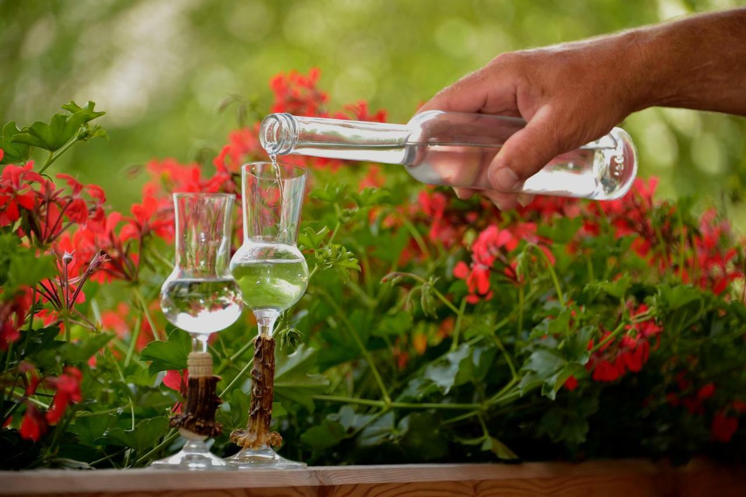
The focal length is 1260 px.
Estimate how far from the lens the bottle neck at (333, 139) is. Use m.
Estimated at 0.855 m.
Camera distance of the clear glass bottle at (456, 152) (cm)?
Estimated at 96.6 cm.
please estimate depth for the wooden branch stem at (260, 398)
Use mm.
Approximately 770 mm.
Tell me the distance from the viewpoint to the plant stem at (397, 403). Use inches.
It's about 37.4 in away.
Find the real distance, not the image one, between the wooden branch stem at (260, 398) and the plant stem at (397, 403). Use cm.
That's roughly 20.1 cm.
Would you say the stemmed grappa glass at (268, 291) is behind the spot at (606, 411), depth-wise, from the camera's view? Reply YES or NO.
NO
